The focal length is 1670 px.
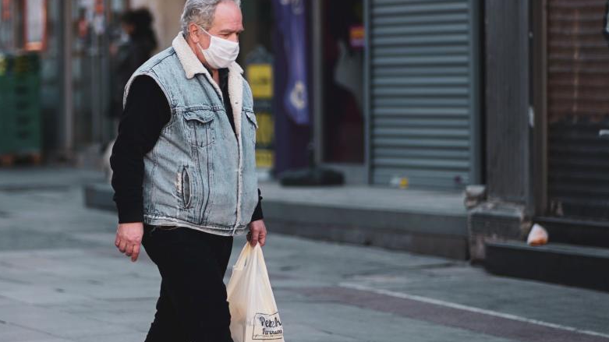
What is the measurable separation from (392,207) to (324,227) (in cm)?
80

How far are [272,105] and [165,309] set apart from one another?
35.1 feet

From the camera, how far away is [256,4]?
1763cm

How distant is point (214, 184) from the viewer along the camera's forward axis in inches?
247

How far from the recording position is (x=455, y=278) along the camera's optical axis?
1169 centimetres

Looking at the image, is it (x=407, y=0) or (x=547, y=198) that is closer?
(x=547, y=198)

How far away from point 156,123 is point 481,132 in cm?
852

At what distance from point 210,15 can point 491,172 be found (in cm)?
629

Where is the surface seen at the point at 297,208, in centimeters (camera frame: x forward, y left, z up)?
(1414, 6, -32)

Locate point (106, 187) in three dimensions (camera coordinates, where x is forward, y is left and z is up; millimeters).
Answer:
(16415, 1957, -162)

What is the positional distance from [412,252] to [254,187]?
6.63 metres

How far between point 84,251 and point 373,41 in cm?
400

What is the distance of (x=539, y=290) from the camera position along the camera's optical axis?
11.1 m

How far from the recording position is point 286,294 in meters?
10.7

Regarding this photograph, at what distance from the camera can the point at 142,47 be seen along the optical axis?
16818mm

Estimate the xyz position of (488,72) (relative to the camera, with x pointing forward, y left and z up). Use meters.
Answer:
(12.28, -1.34, 0.72)

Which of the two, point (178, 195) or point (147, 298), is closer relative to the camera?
point (178, 195)

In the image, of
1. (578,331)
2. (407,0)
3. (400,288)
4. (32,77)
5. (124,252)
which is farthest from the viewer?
(32,77)

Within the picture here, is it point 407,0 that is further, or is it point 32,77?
point 32,77

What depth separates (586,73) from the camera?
11630mm

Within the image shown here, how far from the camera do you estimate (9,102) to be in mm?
21714

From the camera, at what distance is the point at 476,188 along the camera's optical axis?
40.9 ft

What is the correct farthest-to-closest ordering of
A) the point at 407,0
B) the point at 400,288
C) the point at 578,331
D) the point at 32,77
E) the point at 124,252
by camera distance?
the point at 32,77
the point at 407,0
the point at 400,288
the point at 578,331
the point at 124,252
